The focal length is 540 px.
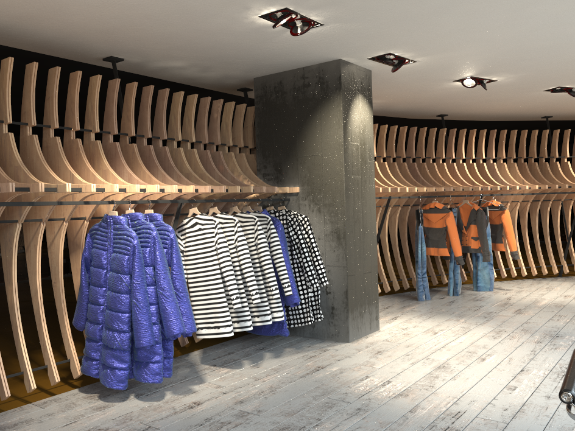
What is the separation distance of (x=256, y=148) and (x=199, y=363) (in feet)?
7.83

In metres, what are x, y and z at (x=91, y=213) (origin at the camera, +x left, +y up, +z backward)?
(1.57, 0.01, -4.33)

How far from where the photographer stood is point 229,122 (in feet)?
19.2

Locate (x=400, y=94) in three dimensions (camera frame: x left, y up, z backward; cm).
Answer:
(-148, 159, -704)

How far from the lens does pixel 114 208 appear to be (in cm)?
446

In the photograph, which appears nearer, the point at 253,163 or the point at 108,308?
the point at 108,308

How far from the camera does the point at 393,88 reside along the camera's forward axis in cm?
669

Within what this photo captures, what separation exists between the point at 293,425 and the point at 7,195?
2.41 m

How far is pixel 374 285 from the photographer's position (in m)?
5.73

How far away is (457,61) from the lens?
547 cm

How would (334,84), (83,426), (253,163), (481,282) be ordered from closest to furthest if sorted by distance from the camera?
(83,426) → (334,84) → (253,163) → (481,282)

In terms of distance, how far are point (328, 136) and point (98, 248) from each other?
8.16ft

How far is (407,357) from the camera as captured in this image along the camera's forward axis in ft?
15.6

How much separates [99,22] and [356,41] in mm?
2108

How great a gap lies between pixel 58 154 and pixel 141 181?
66cm

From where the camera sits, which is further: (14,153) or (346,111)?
(346,111)

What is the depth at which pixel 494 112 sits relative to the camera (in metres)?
8.75

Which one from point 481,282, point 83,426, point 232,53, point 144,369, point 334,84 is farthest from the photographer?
point 481,282

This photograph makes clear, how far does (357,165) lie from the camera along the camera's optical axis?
18.0 ft

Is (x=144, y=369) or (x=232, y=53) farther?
(x=232, y=53)

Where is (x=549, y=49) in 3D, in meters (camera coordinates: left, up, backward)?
(-2.51, 1.59, -5.15)

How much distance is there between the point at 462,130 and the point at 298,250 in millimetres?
4769

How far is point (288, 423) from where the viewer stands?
338 cm
